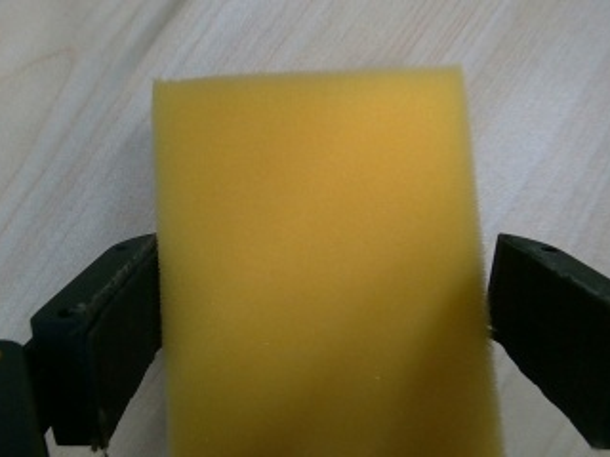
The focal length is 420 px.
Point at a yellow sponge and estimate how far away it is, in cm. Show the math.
Location: (326, 336)
Endpoints: (160, 274), (478, 261)
Apparent size = sqrt((478 - 160)^2 + (274 - 261)^2) = 318 px
Real size ≈ 6.4 cm
Depth = focal length * real size / apparent size = 420 * 6.4 / 318 = 8.5 cm
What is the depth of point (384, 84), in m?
0.096
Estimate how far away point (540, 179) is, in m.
0.124
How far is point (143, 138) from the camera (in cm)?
11.7
